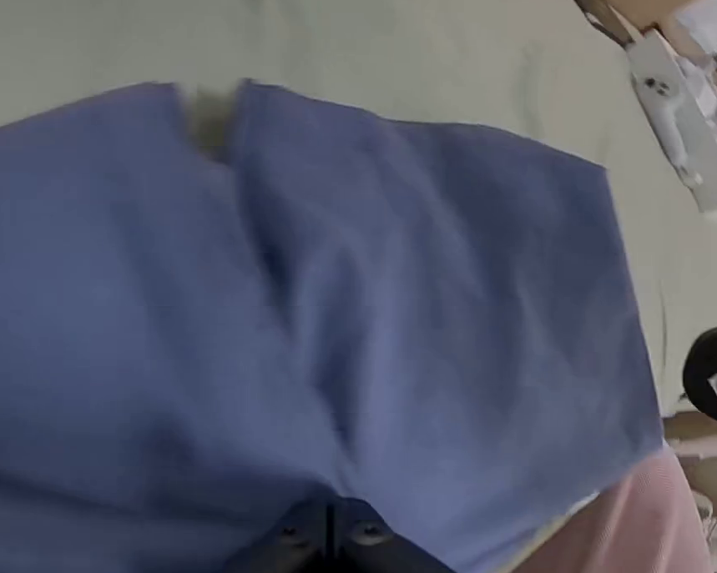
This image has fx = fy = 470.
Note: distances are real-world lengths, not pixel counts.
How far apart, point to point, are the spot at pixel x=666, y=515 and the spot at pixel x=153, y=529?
28.8 cm.

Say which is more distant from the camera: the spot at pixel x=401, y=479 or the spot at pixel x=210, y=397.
The spot at pixel x=401, y=479.

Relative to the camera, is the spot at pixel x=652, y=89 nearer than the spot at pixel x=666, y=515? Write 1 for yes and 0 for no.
0

